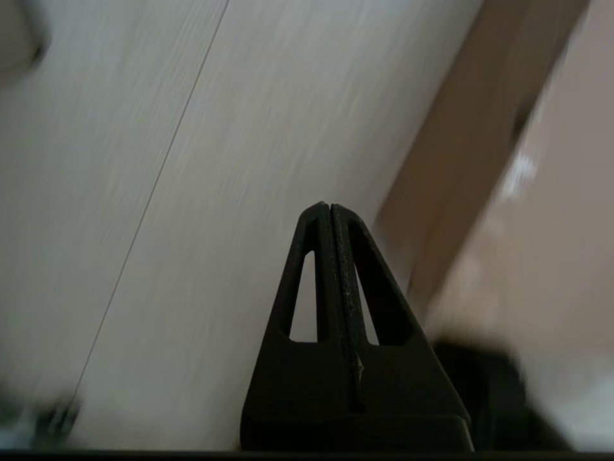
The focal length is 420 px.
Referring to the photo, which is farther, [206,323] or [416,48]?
[206,323]

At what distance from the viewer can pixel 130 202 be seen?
421mm

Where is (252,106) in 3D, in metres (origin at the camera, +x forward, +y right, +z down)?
(0.380, -0.051, -0.113)

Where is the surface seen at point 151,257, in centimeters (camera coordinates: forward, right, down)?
(45.6, -17.4, 3.0)

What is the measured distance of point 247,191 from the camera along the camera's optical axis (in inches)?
16.60

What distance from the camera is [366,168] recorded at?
1.374ft

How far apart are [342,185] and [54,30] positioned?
289 millimetres

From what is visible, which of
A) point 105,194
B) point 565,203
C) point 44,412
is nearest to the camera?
point 565,203

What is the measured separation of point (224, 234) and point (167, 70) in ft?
0.560

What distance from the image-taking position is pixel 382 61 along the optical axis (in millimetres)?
369

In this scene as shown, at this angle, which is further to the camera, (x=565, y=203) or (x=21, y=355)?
(x=21, y=355)

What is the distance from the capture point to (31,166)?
39.7 centimetres

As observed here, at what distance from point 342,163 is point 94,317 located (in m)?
0.352

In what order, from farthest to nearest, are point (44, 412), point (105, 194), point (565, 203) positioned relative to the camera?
point (44, 412), point (105, 194), point (565, 203)

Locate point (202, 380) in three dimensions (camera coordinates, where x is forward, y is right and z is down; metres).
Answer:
(0.553, -0.143, 0.203)

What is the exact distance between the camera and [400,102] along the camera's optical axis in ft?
1.277

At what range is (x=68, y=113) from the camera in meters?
0.373

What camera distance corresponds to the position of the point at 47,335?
0.507 meters

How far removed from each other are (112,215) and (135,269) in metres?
0.070

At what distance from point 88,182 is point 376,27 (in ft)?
1.014

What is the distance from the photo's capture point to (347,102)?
15.13 inches

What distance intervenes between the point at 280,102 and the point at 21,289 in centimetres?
37.4

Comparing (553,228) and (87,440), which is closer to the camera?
(553,228)
